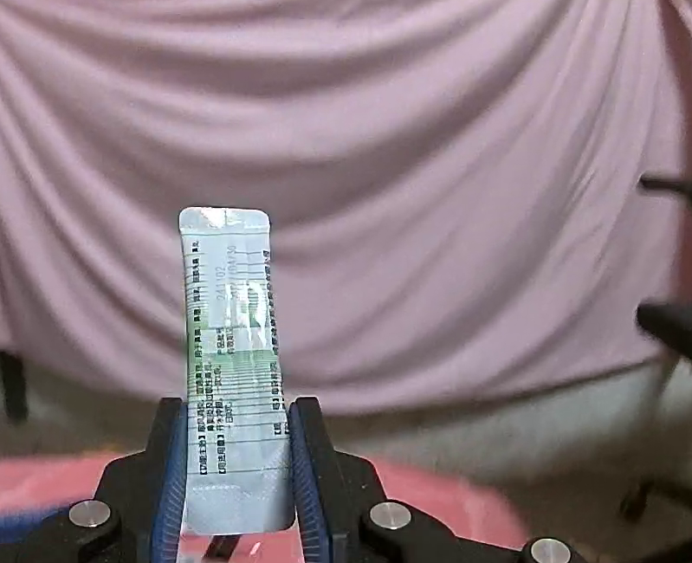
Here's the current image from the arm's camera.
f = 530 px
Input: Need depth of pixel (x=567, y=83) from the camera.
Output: The depth is 0.96 m.
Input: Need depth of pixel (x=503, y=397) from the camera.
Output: The depth is 1.14 m.
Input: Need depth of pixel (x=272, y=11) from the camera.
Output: The depth is 0.98 m.
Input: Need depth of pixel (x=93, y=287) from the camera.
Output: The depth is 1.12 m.
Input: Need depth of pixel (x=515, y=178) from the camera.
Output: The depth is 1.01 m.
